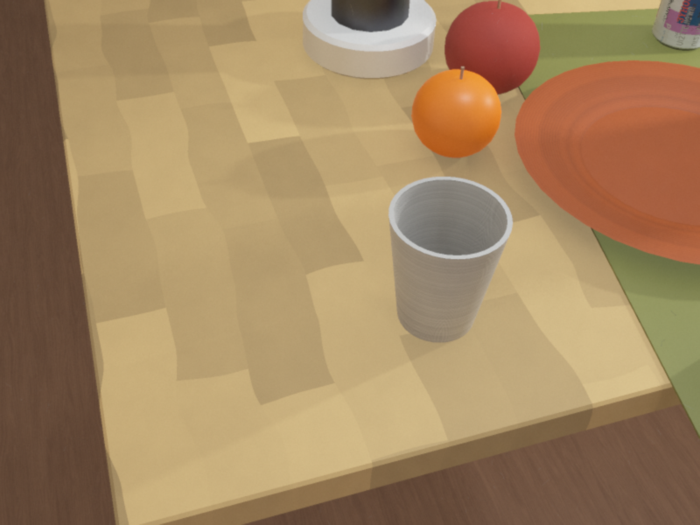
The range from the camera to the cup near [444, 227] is 55.1 cm.
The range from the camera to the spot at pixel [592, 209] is 62.5 cm.
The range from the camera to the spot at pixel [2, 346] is 169.7 cm.
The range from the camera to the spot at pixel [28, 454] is 152.2 cm.
